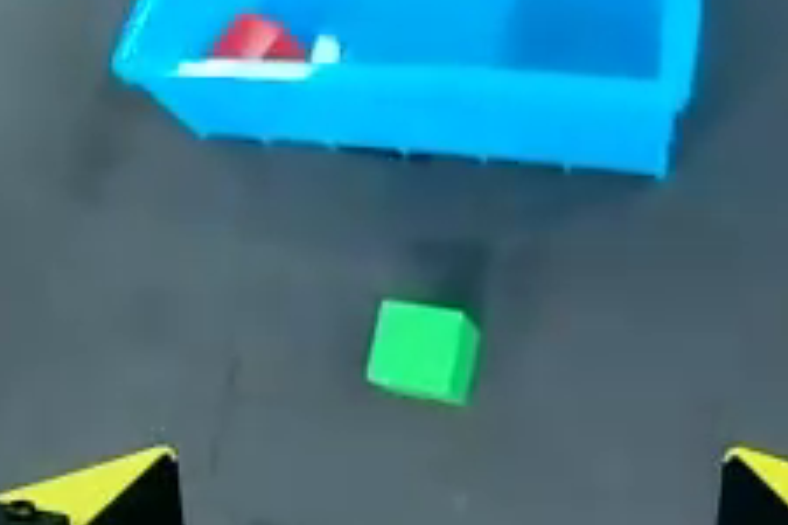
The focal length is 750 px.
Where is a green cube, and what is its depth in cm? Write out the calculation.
Pixel: (425, 344)
Edges: (371, 343), (475, 360)
Size in the image = √((475 − 371)² + (360 − 343)²) = 105 px
True size ≈ 3.7 cm
Distance = focal length × true size ÷ size in the image = 750 × 3.7 ÷ 105 = 26.4 cm
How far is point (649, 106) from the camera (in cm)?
22.6
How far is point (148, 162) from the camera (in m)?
0.34
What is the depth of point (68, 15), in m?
0.40
